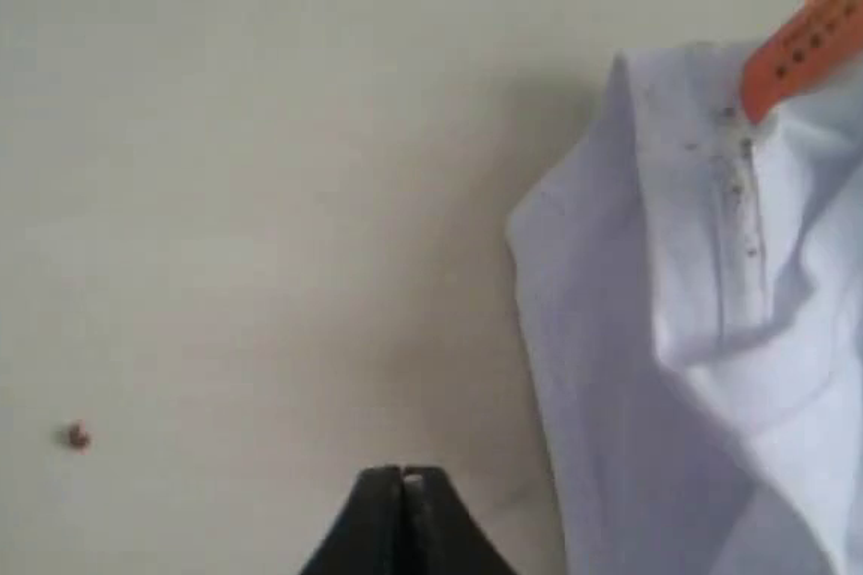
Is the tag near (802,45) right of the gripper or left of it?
right

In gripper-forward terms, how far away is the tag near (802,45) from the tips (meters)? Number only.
0.134

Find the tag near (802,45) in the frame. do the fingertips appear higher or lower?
lower

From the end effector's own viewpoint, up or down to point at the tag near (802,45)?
up

